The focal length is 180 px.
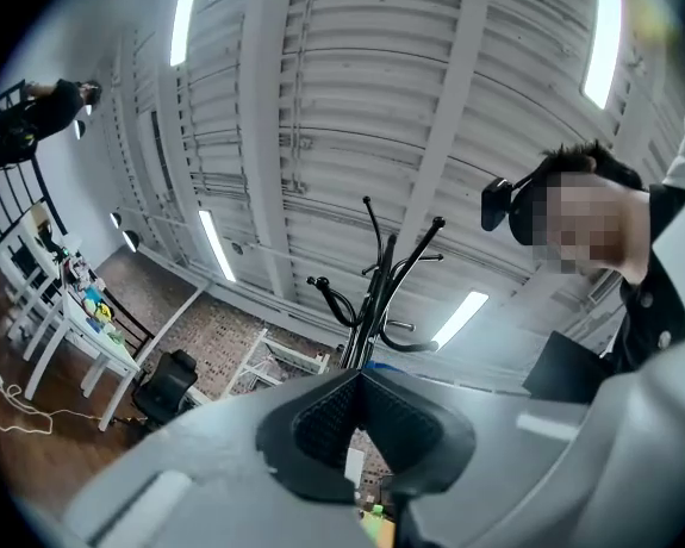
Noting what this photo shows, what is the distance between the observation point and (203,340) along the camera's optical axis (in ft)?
9.056

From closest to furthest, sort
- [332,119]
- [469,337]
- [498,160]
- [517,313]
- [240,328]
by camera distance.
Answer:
[498,160], [332,119], [517,313], [469,337], [240,328]

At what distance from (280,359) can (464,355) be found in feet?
10.758

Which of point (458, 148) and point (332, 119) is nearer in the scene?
point (458, 148)

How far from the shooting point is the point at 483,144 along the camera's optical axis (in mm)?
1040

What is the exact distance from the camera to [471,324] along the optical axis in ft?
7.261

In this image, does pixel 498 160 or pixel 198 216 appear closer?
pixel 498 160

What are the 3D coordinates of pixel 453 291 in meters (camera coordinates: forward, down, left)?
(2.089, 0.222, -1.446)

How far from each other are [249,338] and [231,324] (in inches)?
19.96

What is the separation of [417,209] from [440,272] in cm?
95.2

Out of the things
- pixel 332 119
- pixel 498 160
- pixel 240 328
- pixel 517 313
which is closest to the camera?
pixel 498 160

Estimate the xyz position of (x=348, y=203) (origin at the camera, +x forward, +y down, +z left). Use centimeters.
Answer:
(188.2, -77.3, -5.8)

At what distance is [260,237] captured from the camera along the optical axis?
7.188 ft

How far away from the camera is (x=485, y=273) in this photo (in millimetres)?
1746

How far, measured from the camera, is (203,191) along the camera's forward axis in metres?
2.466

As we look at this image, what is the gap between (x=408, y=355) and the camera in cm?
278.0

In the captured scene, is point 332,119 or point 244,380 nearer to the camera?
point 332,119

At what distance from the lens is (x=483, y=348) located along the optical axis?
2433mm

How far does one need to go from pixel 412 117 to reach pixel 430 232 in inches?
61.11

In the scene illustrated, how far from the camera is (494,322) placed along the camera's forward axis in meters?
2.029

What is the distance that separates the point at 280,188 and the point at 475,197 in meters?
2.102

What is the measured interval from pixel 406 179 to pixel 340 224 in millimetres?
911

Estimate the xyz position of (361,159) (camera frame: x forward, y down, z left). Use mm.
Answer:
(1533, -1094, -165)
